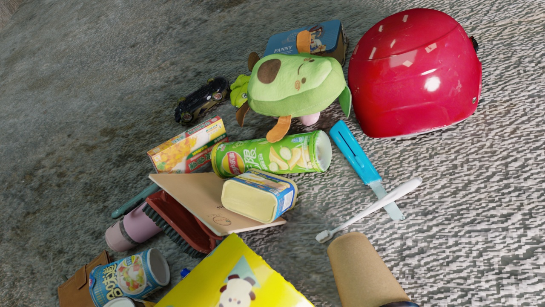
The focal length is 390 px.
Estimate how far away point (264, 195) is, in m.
0.611
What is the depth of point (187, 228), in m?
0.656
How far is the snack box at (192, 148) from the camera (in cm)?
76.9
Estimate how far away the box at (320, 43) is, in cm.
82.4
